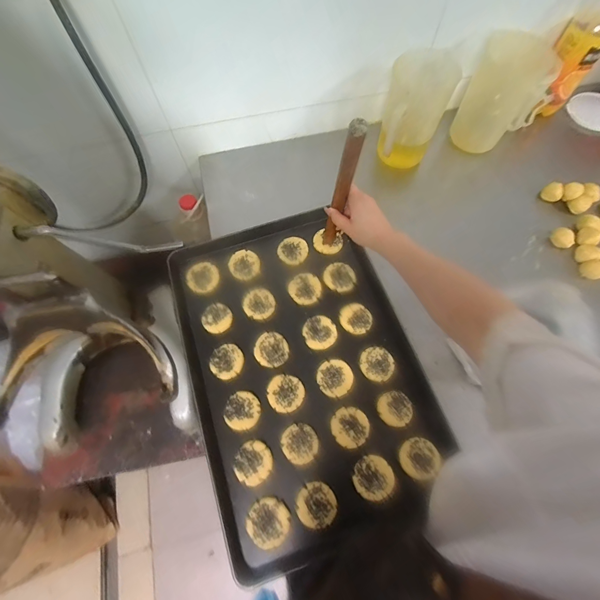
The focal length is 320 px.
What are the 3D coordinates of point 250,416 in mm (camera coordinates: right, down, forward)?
(-86, 203, 558)

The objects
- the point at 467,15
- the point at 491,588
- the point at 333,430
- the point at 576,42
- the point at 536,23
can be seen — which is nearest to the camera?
the point at 491,588

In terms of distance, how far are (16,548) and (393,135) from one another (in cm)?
137.5

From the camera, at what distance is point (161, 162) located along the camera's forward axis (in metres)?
0.81

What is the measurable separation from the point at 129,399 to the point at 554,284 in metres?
1.04

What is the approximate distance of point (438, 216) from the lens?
98.6cm

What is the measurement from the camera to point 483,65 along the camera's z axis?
2.197 feet

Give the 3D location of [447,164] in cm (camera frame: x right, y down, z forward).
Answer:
(40.8, -37.6, 88.4)

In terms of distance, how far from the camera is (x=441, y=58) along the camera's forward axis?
625mm

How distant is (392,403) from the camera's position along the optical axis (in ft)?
1.86

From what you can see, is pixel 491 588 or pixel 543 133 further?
pixel 543 133

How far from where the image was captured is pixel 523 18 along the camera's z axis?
758 millimetres

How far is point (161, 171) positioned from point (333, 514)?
859 mm

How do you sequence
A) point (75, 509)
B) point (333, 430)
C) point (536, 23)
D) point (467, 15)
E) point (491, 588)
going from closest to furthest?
point (491, 588) → point (333, 430) → point (536, 23) → point (467, 15) → point (75, 509)

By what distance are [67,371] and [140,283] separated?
0.30m

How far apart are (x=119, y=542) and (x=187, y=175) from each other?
4.126ft

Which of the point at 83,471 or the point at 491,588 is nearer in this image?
the point at 491,588

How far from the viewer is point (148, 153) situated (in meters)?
0.78

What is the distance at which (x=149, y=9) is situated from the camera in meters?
0.55

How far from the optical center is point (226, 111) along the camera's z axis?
0.74 meters

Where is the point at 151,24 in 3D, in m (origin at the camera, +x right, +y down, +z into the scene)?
(-0.266, -0.492, 0.571)

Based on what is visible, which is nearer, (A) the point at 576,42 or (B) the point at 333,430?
(B) the point at 333,430

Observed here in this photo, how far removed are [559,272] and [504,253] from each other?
0.20 meters
